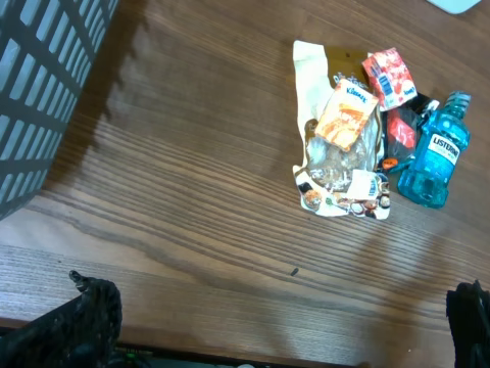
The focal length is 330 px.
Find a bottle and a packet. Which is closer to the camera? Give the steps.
Bottle: at (425, 178), depth ≈ 46.6 cm
Packet: at (391, 80), depth ≈ 41.5 cm
Comparison: 41.5 < 46.6
Closer to the camera: packet
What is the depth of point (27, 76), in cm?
18.8
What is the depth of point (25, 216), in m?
0.342
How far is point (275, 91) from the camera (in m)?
0.423
